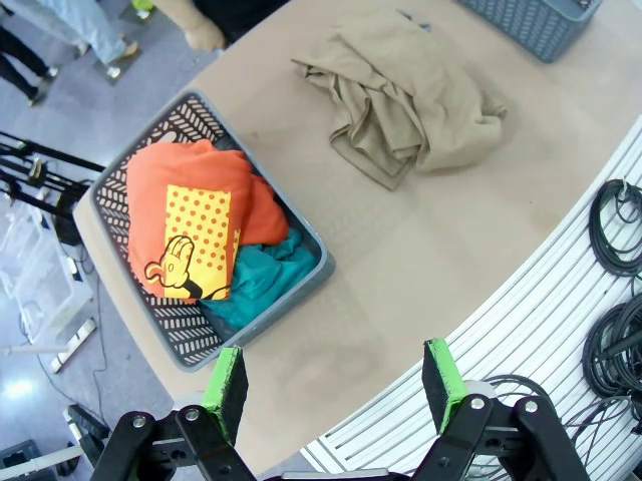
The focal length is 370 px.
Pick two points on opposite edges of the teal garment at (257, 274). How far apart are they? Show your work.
Real size ~ 15.3 cm
Opposite edges: (214, 311), (301, 238)
Size in the image = sqrt((301 - 214)**2 + (311 - 238)**2) = 114 px
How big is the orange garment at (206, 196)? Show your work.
Real size ~ 18.6 cm
Opposite edges: (204, 139), (210, 297)
Size in the image = sqrt((210 - 204)**2 + (297 - 139)**2) = 158 px
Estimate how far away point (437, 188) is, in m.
0.477
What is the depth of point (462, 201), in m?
0.467
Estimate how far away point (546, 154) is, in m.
0.449
